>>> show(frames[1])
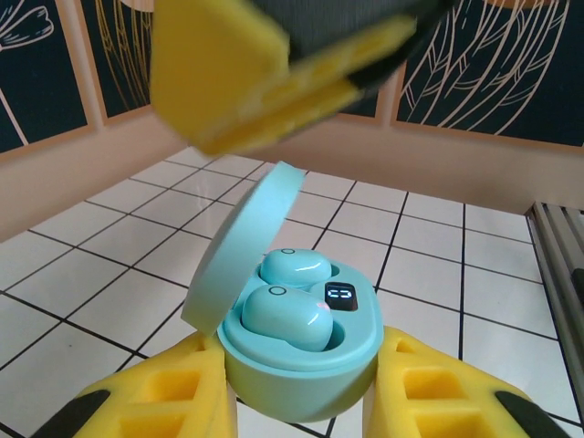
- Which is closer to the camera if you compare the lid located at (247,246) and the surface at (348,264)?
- The lid located at (247,246).
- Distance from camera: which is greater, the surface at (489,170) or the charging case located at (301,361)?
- The surface at (489,170) is deeper.
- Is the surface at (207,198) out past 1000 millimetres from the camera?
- no
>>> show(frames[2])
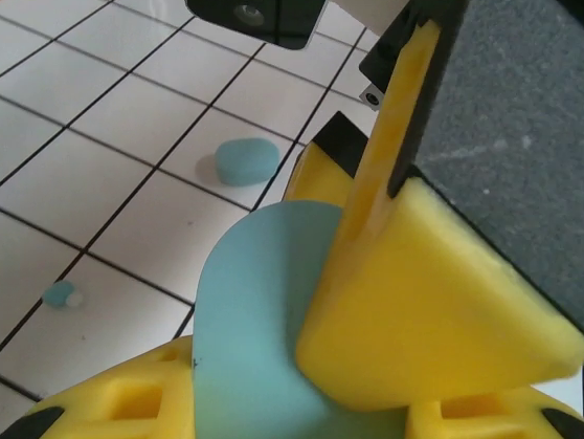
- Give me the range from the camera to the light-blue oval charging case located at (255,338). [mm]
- About 73 millimetres from the camera.
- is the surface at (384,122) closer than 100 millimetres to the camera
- yes
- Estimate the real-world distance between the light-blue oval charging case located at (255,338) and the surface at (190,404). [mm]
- Best guess: 15 millimetres.
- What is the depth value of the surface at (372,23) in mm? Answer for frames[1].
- Roughly 72 millimetres.
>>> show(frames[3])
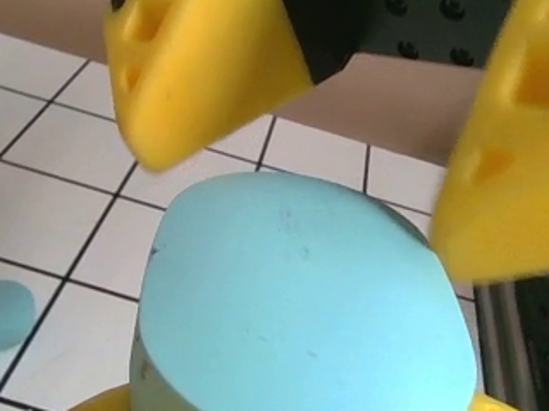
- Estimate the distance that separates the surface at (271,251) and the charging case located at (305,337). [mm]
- I get 14 millimetres.
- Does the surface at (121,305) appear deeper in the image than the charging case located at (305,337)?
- yes
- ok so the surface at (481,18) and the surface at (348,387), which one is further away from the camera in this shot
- The surface at (481,18), it's more distant.
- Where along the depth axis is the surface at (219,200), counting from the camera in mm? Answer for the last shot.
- 94 millimetres.
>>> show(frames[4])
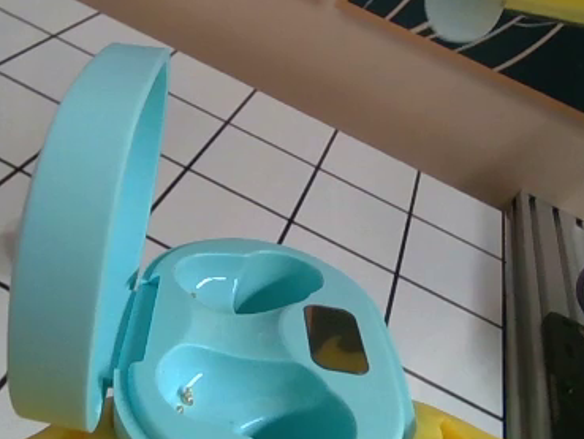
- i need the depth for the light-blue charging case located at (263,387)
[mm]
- Approximately 82 millimetres.
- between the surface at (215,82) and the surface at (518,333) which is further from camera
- My answer is the surface at (215,82).
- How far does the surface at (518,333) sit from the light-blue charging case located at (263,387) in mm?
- Looks like 502 millimetres.
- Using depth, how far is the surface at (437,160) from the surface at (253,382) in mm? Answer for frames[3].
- About 733 millimetres apart.
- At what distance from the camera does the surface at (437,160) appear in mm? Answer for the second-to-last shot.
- It's 775 millimetres away.
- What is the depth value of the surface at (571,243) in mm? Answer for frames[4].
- 701 millimetres or so.
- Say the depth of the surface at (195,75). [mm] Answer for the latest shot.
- It's roughly 667 millimetres from the lens.
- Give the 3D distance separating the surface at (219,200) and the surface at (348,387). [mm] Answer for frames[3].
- 33 millimetres or so.
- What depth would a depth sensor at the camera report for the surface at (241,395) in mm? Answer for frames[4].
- Somewhere near 82 millimetres.
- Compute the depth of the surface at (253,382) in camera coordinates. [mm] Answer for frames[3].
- Depth: 70 millimetres.
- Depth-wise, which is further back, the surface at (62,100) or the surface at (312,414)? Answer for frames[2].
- The farther one is the surface at (62,100).
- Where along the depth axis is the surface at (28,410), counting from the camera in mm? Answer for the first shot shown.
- 304 millimetres, roughly.
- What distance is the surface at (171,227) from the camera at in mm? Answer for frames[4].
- 473 millimetres or so.
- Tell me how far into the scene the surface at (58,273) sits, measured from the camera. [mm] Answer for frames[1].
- I'd estimate 452 millimetres.
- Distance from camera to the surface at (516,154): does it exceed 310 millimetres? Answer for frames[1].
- yes
